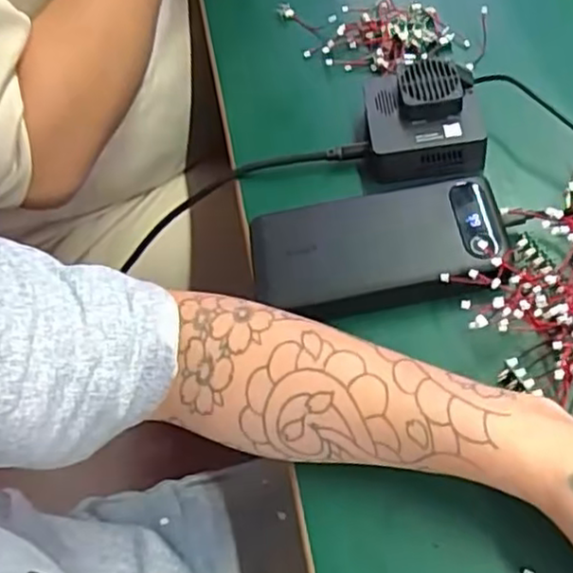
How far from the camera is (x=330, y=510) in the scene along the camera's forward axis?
0.355m

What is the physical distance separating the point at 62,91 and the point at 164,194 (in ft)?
0.576

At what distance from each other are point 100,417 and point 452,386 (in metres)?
0.165

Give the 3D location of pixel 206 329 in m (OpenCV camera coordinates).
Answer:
(-0.039, 0.021, 0.355)

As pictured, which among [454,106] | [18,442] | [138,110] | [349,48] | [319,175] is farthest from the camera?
[138,110]

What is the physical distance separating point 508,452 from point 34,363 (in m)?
0.204

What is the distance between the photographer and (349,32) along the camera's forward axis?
1.743 feet

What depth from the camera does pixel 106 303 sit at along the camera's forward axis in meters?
0.340

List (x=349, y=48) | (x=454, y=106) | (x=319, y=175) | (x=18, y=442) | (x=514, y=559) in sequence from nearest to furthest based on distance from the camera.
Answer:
(x=18, y=442) → (x=514, y=559) → (x=454, y=106) → (x=319, y=175) → (x=349, y=48)

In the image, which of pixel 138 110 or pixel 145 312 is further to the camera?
pixel 138 110

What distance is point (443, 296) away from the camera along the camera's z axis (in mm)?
403

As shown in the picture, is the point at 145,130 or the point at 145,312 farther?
the point at 145,130

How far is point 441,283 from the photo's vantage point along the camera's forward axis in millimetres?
392

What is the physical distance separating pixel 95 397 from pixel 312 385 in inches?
3.88

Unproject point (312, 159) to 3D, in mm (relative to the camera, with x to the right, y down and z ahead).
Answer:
(19, -89, 475)

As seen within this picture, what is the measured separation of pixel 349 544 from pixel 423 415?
0.084 m

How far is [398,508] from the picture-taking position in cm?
35.1

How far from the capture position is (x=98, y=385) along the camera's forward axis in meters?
0.328

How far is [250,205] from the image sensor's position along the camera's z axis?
50.8 centimetres

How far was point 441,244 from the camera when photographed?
1.328ft

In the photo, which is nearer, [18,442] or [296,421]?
[18,442]

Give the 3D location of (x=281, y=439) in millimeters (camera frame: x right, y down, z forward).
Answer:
(-1, 76, 346)

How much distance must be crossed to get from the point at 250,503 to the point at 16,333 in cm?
28.4
